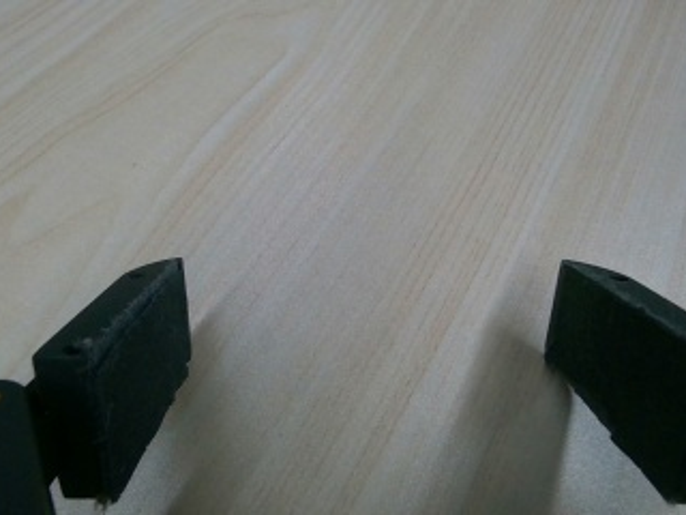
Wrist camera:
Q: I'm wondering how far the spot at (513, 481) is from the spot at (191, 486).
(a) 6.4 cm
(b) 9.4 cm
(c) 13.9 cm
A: (a) 6.4 cm
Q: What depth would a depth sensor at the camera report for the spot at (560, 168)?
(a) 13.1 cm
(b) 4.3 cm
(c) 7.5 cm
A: (a) 13.1 cm
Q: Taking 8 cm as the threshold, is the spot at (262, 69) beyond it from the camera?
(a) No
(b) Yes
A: (b) Yes
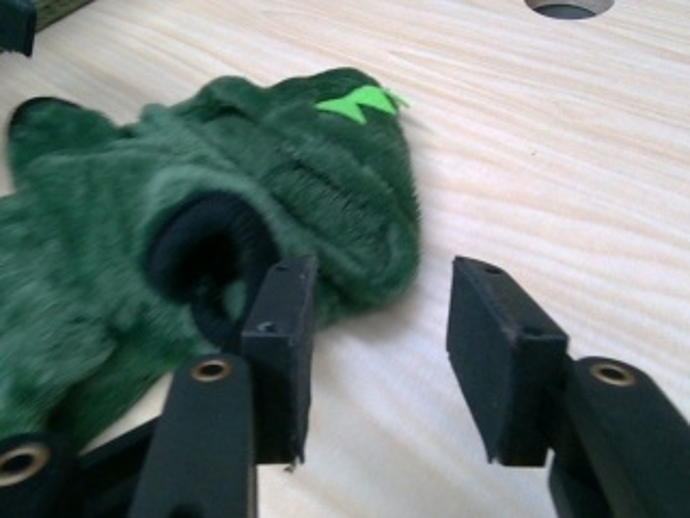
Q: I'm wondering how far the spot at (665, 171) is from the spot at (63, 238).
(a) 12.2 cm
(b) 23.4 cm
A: (b) 23.4 cm
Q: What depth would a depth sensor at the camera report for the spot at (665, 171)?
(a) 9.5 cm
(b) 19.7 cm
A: (b) 19.7 cm
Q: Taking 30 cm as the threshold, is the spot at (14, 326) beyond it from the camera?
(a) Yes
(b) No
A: (b) No
